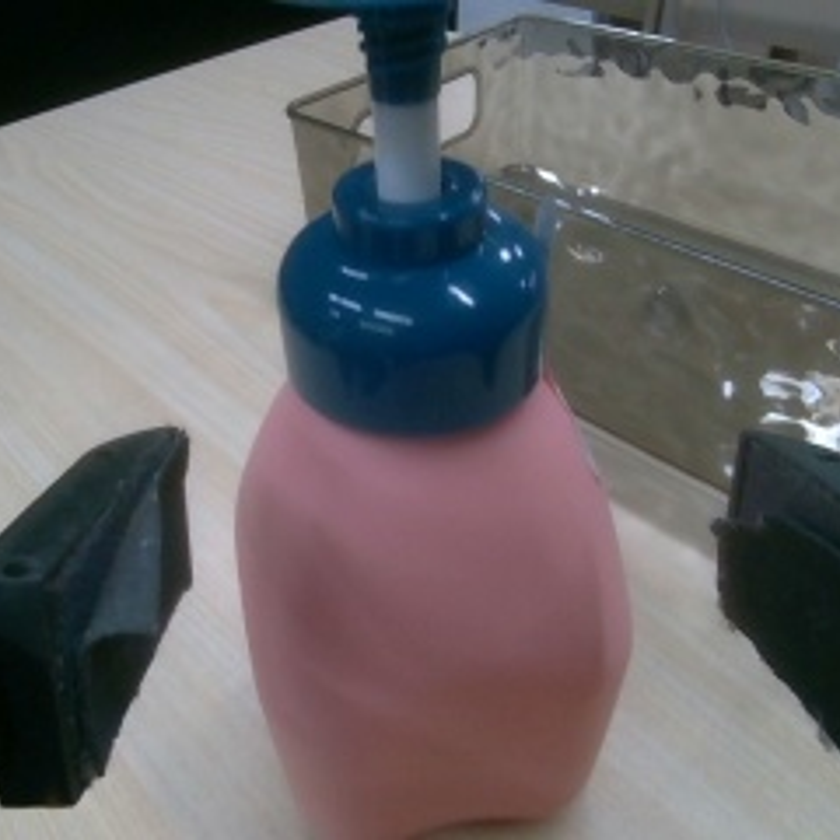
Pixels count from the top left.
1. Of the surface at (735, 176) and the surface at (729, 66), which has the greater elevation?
surface at (729, 66)
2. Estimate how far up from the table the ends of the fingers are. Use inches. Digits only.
4.1
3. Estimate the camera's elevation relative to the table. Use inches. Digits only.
7.3
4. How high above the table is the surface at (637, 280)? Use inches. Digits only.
2.6
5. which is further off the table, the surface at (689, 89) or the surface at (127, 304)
surface at (689, 89)
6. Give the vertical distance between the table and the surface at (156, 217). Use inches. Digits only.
0.0
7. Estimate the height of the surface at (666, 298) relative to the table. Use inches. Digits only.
2.5
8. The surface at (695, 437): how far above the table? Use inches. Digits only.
0.8
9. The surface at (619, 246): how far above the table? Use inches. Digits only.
2.9
